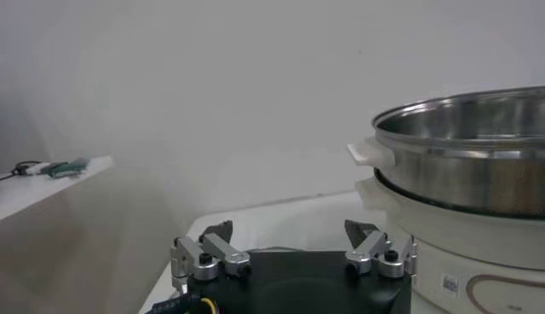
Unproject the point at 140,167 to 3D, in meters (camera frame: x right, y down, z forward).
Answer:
(-0.327, 0.023, 0.681)

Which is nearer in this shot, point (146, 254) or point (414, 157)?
point (414, 157)

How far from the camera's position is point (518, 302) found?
0.865 ft

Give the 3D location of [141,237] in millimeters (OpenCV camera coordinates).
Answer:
(-351, 210, 739)

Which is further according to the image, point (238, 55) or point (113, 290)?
point (113, 290)

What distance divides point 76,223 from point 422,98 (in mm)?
915

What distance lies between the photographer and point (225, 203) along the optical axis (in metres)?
0.715

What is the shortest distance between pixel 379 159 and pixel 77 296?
0.919 m

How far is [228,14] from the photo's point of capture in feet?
1.912

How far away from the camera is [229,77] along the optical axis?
62.1 cm

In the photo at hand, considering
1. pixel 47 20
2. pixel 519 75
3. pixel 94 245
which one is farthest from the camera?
pixel 94 245

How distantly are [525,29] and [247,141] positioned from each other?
2.127 feet

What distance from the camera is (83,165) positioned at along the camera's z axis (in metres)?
0.494

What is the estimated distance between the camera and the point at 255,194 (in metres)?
0.709

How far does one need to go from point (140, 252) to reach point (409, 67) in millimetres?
814

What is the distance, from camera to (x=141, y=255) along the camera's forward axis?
2.476 ft

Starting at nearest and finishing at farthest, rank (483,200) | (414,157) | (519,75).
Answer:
1. (483,200)
2. (414,157)
3. (519,75)

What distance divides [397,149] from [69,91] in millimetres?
688

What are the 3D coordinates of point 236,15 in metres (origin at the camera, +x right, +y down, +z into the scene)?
(-0.079, -0.297, 0.584)

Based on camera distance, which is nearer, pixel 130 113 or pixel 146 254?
pixel 130 113

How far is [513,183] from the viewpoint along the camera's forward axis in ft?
0.770

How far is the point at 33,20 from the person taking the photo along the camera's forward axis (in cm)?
57.9

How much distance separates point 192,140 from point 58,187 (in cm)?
28.4
